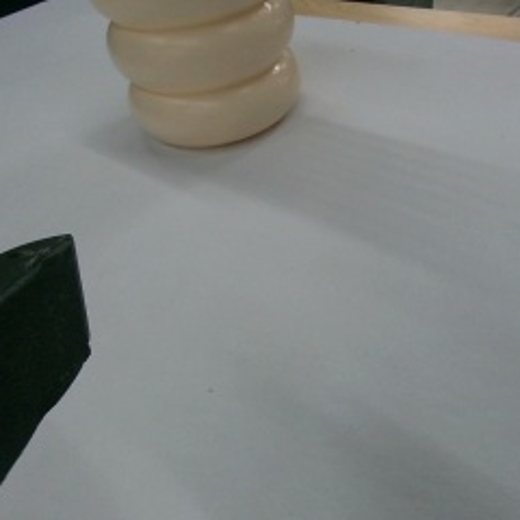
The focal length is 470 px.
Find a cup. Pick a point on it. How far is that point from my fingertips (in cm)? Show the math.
Where the fingertips would meet: at (318, 287), depth ≈ 11.2 cm
Cup: at (202, 74), depth ≈ 23.4 cm
Ahead = object depth − fingertip depth = 23.4 − 11.2 = 12.2 cm
Right of the fingertips ≈ -4.8 cm
Down from the fingertips ≈ -9.8 cm
Distance = √(ahead² + right² + down²) = √(12.2² + (-4.8)² + (-9.8)²) = 16.4 cm
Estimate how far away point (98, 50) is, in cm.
41.3
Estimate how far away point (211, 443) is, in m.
0.144
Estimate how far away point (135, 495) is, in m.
0.136
